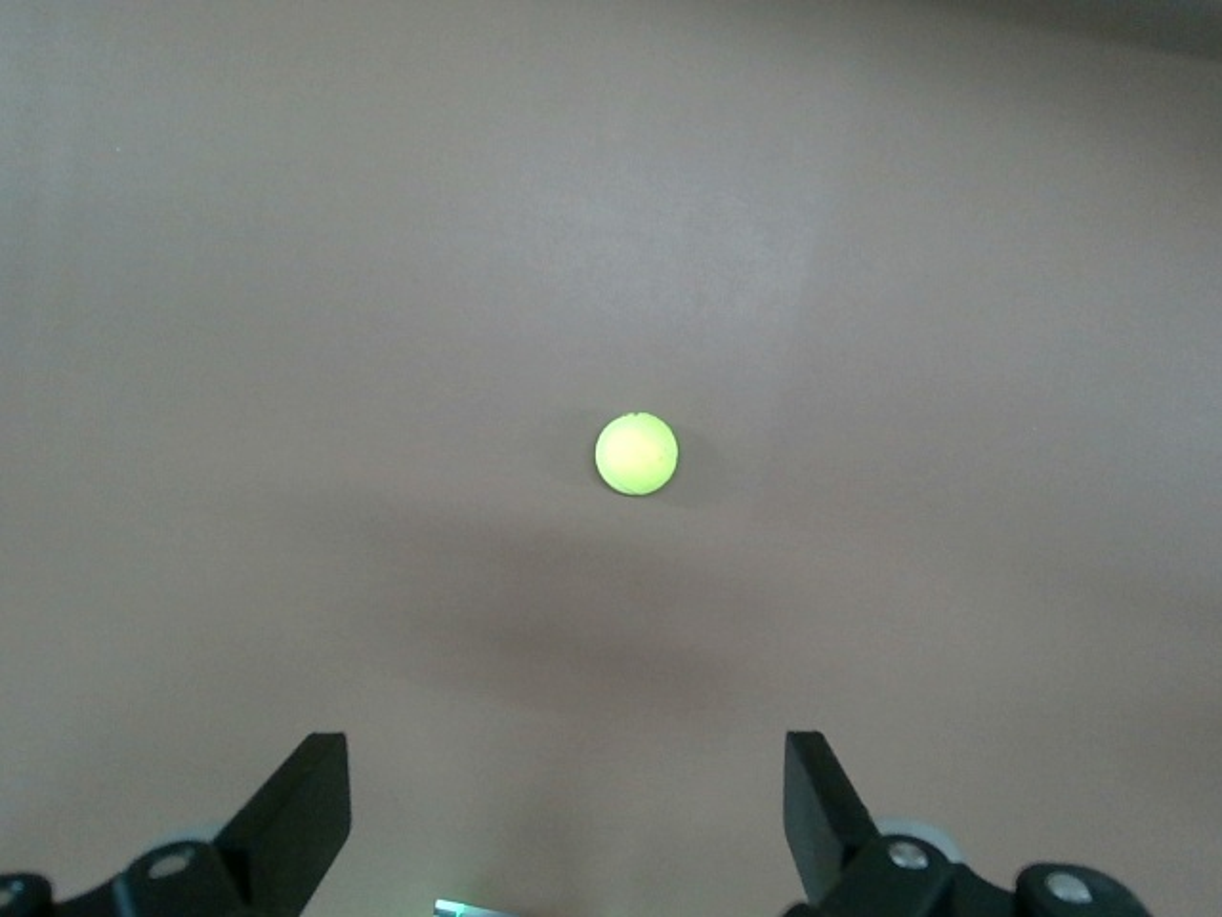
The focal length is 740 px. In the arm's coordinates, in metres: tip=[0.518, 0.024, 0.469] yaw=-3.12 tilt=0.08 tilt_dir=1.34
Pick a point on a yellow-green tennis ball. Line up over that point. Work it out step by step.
Yellow-green tennis ball: at (638, 447)
Where the gripper would land: (614, 457)
Error right in the image ≈ 0.019 m
Error up in the image ≈ 0.008 m
Image right, in the arm's axes = (cos(yaw), sin(yaw)) = (cos(-3.12), sin(-3.12)) = (-1.000, -0.022)
Image up, in the arm's axes = (-sin(yaw), cos(yaw)) = (0.022, -1.000)
Move = error right · image right + error up · image up = 0.019 · (-1.000, -0.022) + 0.008 · (0.022, -1.000) = (-0.019, -0.008) m
Target = tip + move = (0.518, 0.024) + (-0.019, -0.008) = (0.499, 0.016) m
Length of the move = √((-0.019)² + (-0.008)²) = 0.021 m
Lined up before the move (within 0.02 m)? 0.021 ≥ 0.02, so no
